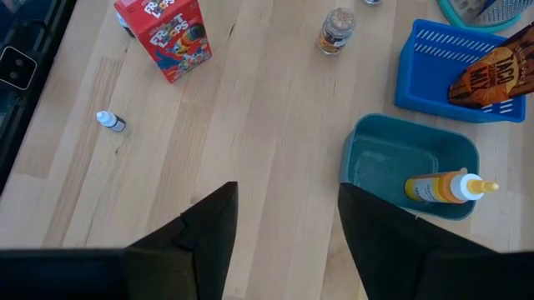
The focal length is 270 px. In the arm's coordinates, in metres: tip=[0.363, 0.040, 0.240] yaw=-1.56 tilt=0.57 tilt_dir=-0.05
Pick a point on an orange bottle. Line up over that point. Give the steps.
Orange bottle: pixel (451, 187)
Going straight down, the gripper lands at: (266, 202)
Gap right in the picture ≈ 0.193 m
Gap up in the picture ≈ 0.015 m
Picture right, in the arm's axes = (cos(yaw), sin(yaw)) = (cos(-1.56), sin(-1.56)) = (0.011, -1.000)
Picture up, in the arm's axes = (-sin(yaw), cos(yaw)) = (1.000, 0.011)
Move = gap right × picture right + gap up × picture up = 0.193 × (0.011, -1.000) + 0.015 × (1.000, 0.011) = (0.017, -0.193) m
New position = tip + move = (0.363, 0.040) + (0.017, -0.193) = (0.380, -0.153) m
Length of the move = √(0.017² + (-0.193)²) = 0.194 m
Lined up before the move (within 0.02 m)? 0.194 ≥ 0.02, so no
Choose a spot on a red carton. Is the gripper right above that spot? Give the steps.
Red carton: pixel (163, 35)
Going straight down, the gripper lands at: (266, 202)
Gap right in the picture ≈ -0.113 m
Gap up in the picture ≈ 0.172 m
Picture right, in the arm's axes = (cos(yaw), sin(yaw)) = (cos(-1.56), sin(-1.56)) = (0.011, -1.000)
Picture up, in the arm's axes = (-sin(yaw), cos(yaw)) = (1.000, 0.011)
Move = gap right × picture right + gap up × picture up = -0.113 × (0.011, -1.000) + 0.172 × (1.000, 0.011) = (0.171, 0.115) m
New position = tip + move = (0.363, 0.040) + (0.171, 0.115) = (0.534, 0.155) m
Length of the move = √(0.171² + 0.115²) = 0.206 m
Lined up (within 0.02 m)? 0.206 ≥ 0.02, so no
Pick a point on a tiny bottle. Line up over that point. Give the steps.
Tiny bottle: pixel (110, 122)
Going straight down, the gripper lands at: (266, 202)
Gap right in the picture ≈ -0.194 m
Gap up in the picture ≈ 0.095 m
Picture right, in the arm's axes = (cos(yaw), sin(yaw)) = (cos(-1.56), sin(-1.56)) = (0.011, -1.000)
Picture up, in the arm's axes = (-sin(yaw), cos(yaw)) = (1.000, 0.011)
Move = gap right × picture right + gap up × picture up = -0.194 × (0.011, -1.000) + 0.095 × (1.000, 0.011) = (0.093, 0.195) m
New position = tip + move = (0.363, 0.040) + (0.093, 0.195) = (0.456, 0.235) m
Length of the move = √(0.093² + 0.195²) = 0.216 m
Lined up before the move (within 0.02 m)? 0.216 ≥ 0.02, so no
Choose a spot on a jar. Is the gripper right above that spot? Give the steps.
Jar: pixel (335, 30)
Going straight down, the gripper lands at: (266, 202)
Gap right in the picture ≈ 0.087 m
Gap up in the picture ≈ 0.219 m
Picture right, in the arm's axes = (cos(yaw), sin(yaw)) = (cos(-1.56), sin(-1.56)) = (0.011, -1.000)
Picture up, in the arm's axes = (-sin(yaw), cos(yaw)) = (1.000, 0.011)
Move = gap right × picture right + gap up × picture up = 0.087 × (0.011, -1.000) + 0.219 × (1.000, 0.011) = (0.220, -0.085) m
New position = tip + move = (0.363, 0.040) + (0.220, -0.085) = (0.583, -0.045) m
Length of the move = √(0.220² + (-0.085)²) = 0.236 m
Lined up (within 0.02 m)? 0.236 ≥ 0.02, so no
